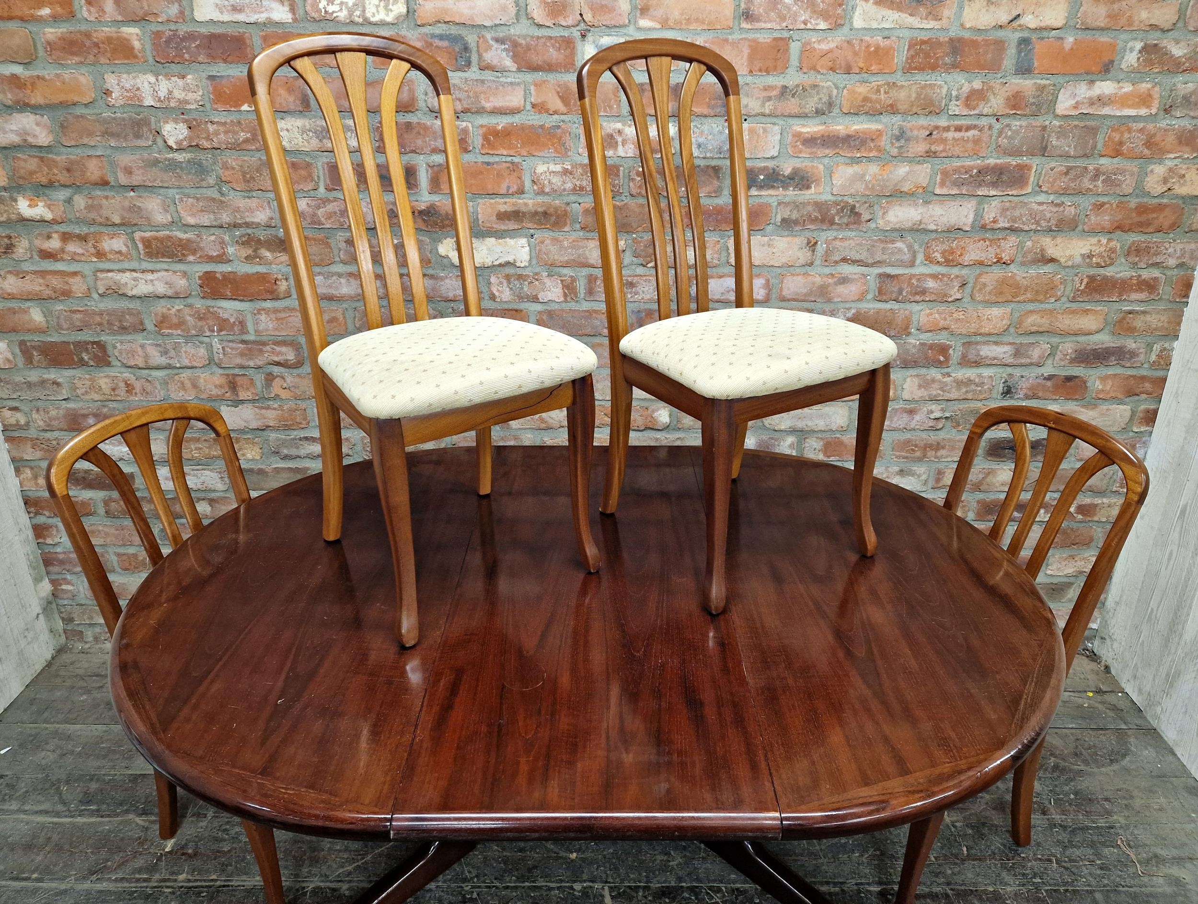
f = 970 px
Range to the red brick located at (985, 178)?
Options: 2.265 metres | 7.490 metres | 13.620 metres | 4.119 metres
2.265 metres
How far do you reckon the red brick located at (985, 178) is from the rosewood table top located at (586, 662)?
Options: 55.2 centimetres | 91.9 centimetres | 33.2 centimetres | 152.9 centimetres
152.9 centimetres
